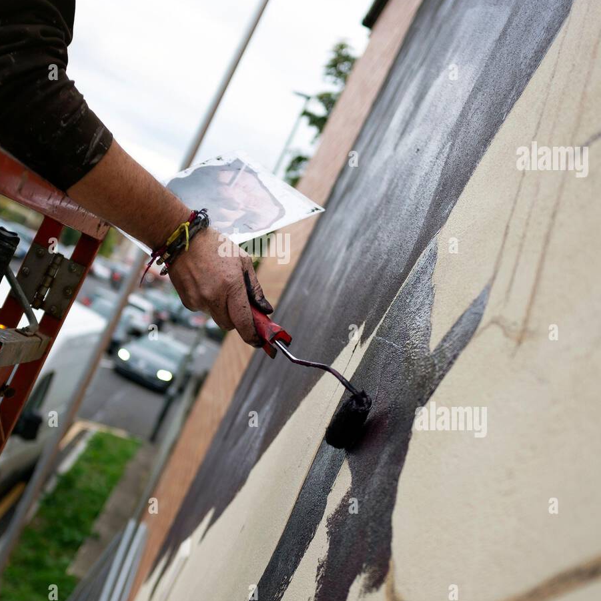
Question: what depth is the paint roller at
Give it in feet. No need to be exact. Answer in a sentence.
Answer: It's 4 ft away.

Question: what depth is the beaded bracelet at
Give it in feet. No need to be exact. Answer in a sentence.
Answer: It's 4 ft away.

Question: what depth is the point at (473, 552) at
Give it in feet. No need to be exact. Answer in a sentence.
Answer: It's 3 ft away.

